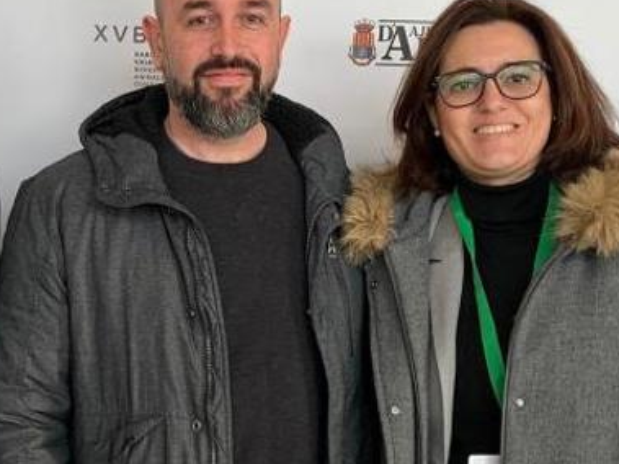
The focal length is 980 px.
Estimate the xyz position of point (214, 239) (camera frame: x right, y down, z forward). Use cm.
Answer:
(-16, 1, 163)

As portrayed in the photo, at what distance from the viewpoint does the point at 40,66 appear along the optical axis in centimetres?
220

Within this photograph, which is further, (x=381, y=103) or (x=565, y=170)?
(x=381, y=103)

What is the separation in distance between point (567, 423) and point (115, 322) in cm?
72

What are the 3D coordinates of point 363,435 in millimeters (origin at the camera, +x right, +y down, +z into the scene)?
(91, 350, 1696)

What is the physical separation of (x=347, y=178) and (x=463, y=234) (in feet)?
0.84

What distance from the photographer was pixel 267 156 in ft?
5.72

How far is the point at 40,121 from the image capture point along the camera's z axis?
2.21m

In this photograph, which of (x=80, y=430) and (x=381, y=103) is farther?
(x=381, y=103)

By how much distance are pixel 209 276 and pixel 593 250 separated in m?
0.60

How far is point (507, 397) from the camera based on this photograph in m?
1.52

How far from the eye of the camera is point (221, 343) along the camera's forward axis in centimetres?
157

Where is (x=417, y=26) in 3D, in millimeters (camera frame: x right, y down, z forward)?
(241, -470, 2334)

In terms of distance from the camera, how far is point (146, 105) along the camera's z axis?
1796mm

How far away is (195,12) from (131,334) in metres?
0.57

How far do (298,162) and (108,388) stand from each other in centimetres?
53

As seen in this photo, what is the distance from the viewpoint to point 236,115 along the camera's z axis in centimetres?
167

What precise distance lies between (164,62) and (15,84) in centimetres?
61

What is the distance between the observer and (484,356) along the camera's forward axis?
62.1 inches

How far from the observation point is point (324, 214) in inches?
66.5

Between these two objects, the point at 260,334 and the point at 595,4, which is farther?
the point at 595,4
